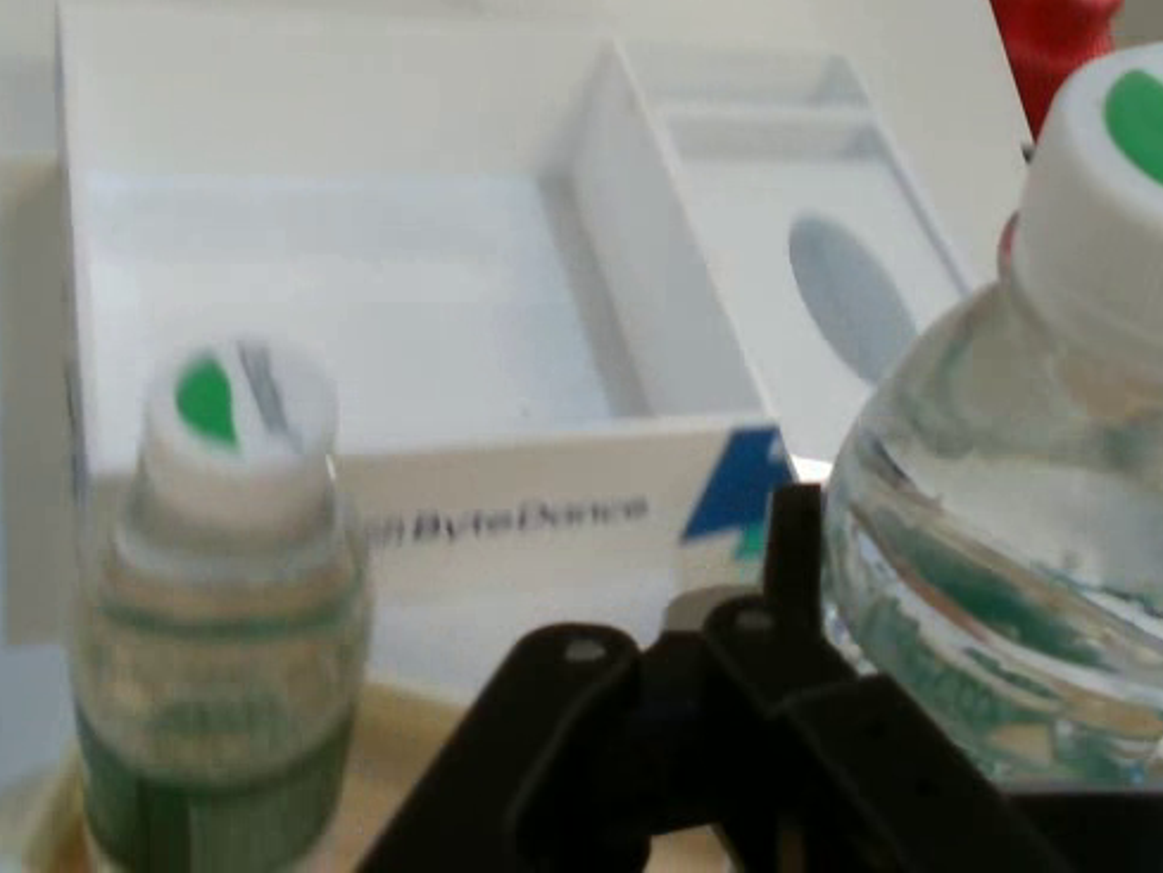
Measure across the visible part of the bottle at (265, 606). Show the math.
Physical size ≈ 5.5 cm
Edges: (77, 606), (369, 606)
Apparent size = 369 - 77 = 292 px
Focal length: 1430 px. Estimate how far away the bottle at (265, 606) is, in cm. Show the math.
Depth = focal length * physical size / apparent size = 1430 * 5.5 / 292 = 26.9 cm
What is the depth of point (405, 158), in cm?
57.2
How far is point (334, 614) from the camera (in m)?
0.28
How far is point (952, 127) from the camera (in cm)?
73.2
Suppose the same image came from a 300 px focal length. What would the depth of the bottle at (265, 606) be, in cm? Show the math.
Depth = focal length * physical size / apparent size = 300 * 5.5 / 292 = 5.7 cm
